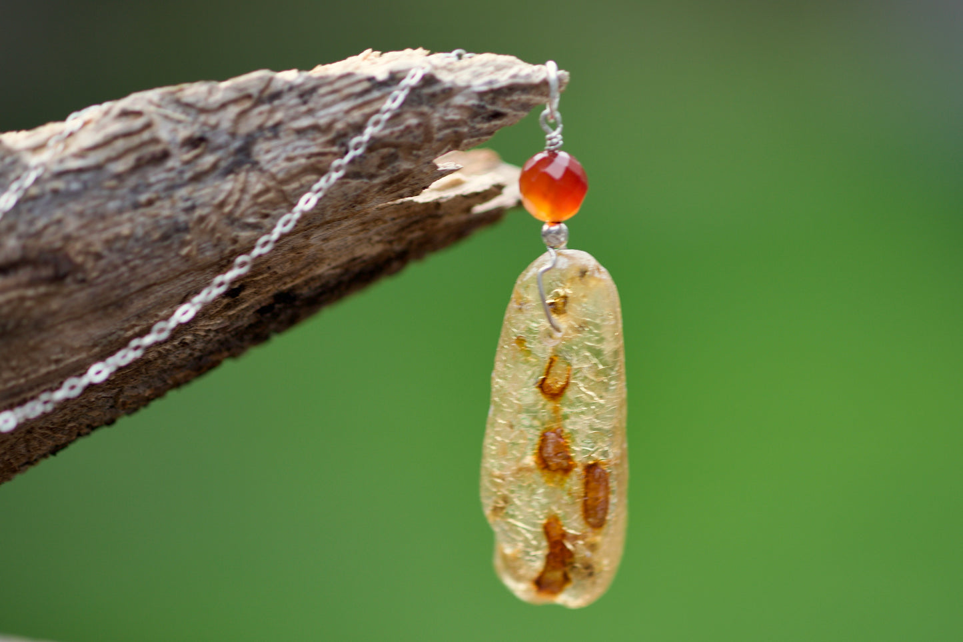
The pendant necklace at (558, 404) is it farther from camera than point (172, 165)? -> yes
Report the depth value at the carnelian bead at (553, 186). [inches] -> 5.0 in
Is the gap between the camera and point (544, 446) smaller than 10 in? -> yes
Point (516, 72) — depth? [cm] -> 11.9 cm
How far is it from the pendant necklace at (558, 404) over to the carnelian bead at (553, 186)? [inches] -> 1.0 in
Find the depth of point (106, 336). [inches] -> 4.5 in
